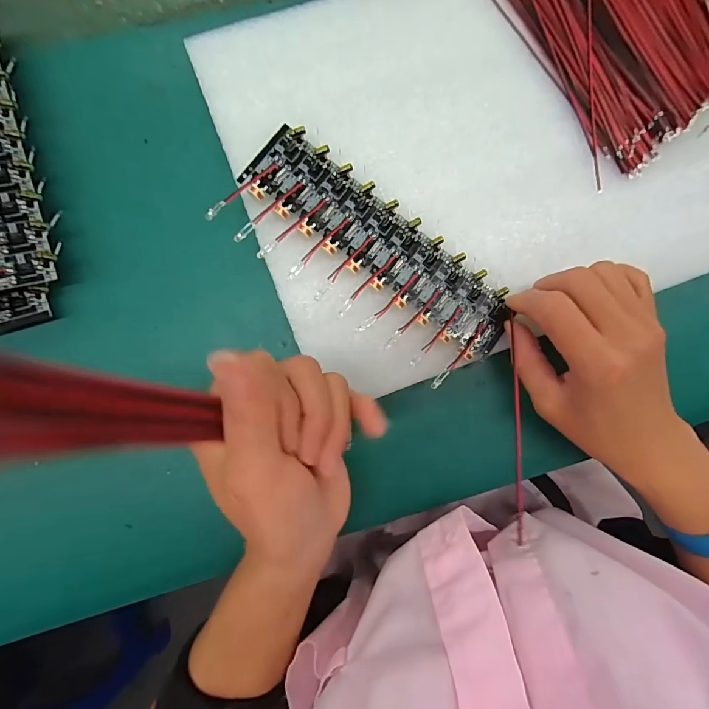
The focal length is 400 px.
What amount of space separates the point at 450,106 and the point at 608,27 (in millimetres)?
98

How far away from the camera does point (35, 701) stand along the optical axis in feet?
2.67

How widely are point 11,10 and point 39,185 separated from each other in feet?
0.31

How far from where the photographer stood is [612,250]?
22.8cm

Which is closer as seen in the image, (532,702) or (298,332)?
(532,702)

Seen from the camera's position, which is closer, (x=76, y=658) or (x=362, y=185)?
(x=362, y=185)

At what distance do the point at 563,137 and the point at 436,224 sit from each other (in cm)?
9.2

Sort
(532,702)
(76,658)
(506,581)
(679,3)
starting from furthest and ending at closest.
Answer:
(76,658) → (679,3) → (506,581) → (532,702)

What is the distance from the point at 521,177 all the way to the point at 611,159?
55 mm

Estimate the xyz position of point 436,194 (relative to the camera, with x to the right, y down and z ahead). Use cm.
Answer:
(4.8, -9.1, 22.6)

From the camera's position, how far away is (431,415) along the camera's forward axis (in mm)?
241

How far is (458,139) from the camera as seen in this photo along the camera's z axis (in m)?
0.23

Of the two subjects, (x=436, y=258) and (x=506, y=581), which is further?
(x=436, y=258)

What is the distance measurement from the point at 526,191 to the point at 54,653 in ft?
3.79

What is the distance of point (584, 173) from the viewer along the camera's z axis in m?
0.23

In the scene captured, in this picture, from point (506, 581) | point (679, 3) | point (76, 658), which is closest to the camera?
point (506, 581)

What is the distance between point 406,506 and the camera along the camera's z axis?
0.24 metres

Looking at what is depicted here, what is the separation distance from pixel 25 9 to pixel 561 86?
0.29 meters

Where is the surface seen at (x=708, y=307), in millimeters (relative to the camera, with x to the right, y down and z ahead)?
(225, -30, 238)

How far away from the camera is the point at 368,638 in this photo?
18.4cm

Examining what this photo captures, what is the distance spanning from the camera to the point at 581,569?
18.8 cm

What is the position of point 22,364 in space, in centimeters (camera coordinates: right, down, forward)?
(-8.2, 0.2, 10.8)

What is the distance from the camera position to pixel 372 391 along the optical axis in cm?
22.3
